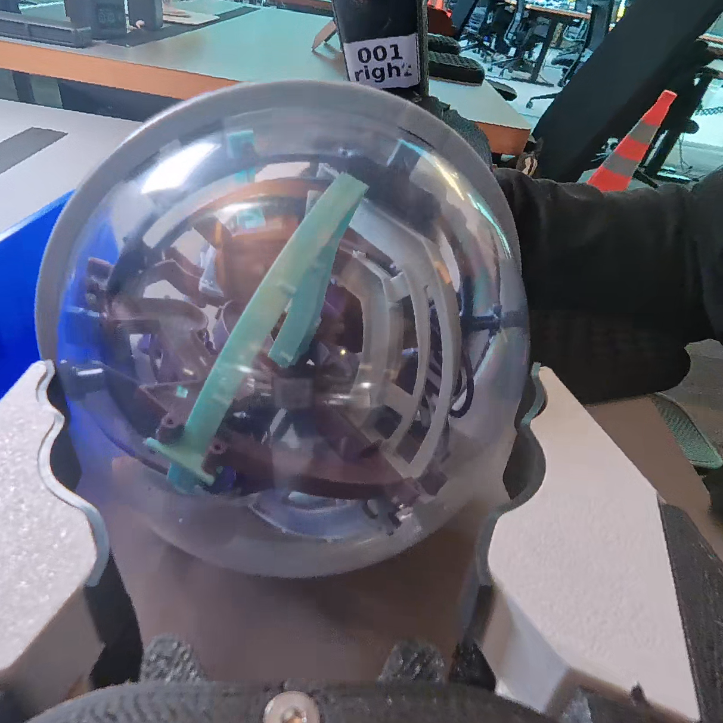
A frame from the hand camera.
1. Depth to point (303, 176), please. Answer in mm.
Point (303, 176) sits about 124 millimetres away.
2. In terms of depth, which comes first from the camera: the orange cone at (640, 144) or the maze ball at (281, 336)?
The maze ball.
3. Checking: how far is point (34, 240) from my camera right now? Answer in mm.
190 millimetres from the camera.
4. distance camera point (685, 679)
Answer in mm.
Approximately 62 millimetres.
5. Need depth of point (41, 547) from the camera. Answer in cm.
About 6.5 centimetres.
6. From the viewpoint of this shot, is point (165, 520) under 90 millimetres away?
no
